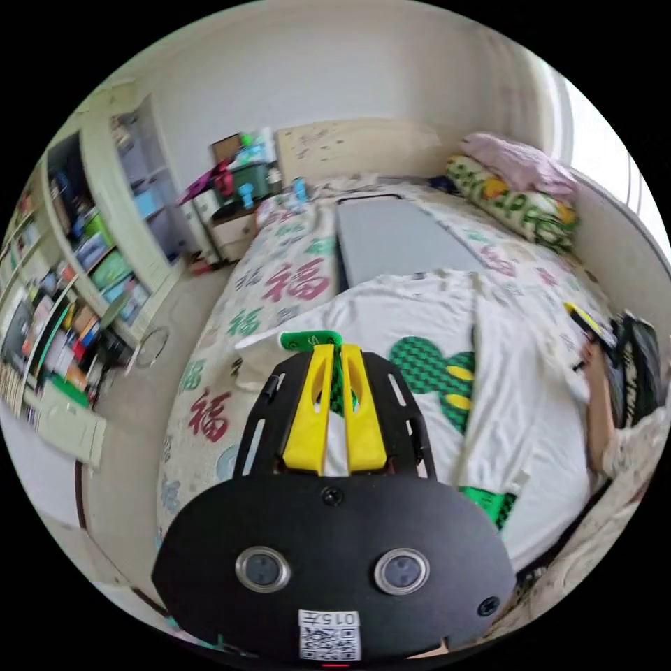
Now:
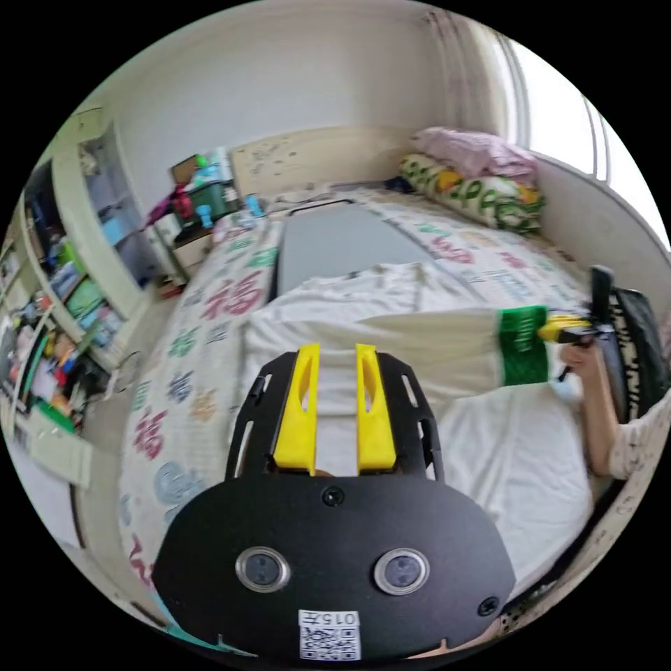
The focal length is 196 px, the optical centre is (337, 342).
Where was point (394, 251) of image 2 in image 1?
[450, 256]
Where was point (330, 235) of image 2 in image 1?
[388, 231]
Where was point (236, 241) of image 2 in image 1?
[285, 224]
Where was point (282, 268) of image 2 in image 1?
[346, 258]
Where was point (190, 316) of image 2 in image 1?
[248, 296]
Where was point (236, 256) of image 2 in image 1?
[290, 240]
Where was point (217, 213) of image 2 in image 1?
[259, 194]
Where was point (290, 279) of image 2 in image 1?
[358, 271]
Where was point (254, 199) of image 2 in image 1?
[301, 183]
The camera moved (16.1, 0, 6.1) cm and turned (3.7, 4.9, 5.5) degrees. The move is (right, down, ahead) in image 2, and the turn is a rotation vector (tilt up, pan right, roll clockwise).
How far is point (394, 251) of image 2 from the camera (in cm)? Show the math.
Match in image 1: (450, 256)
Lens distortion: too large to triangulate
Depth by eye: about 71.0 cm
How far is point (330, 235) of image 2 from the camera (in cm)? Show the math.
Match in image 1: (388, 231)
Lens distortion: too large to triangulate
Depth by eye: about 88.6 cm
